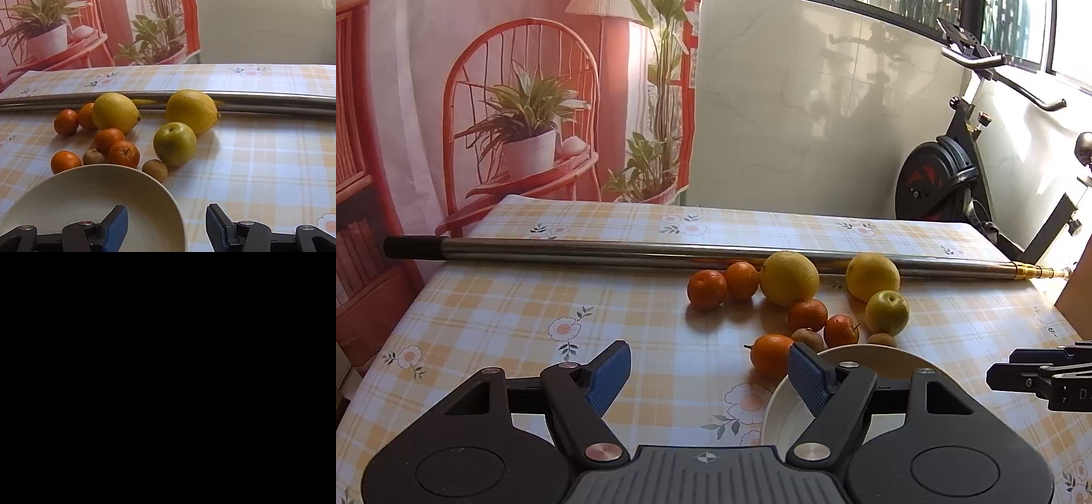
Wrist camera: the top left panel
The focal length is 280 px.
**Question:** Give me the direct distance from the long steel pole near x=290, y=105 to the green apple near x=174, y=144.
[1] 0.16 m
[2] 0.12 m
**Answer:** [1]

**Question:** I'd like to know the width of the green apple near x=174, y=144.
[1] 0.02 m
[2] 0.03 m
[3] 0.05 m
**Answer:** [3]

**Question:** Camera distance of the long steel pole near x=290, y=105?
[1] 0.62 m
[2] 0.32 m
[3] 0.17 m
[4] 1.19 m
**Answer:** [2]

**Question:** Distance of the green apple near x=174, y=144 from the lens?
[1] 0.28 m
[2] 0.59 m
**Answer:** [1]

